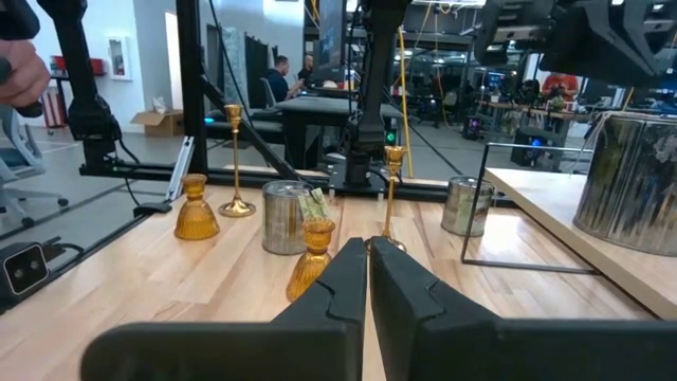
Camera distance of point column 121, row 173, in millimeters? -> It's roughly 783mm from the lens.
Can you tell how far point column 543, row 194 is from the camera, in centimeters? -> 36.0cm from the camera.
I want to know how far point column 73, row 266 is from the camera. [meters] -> Roughly 0.435m.
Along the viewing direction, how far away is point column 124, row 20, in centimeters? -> 470.1cm or so.
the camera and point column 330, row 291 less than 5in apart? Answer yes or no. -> yes
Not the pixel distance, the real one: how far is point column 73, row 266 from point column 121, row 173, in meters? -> Somewhere around 0.408m.
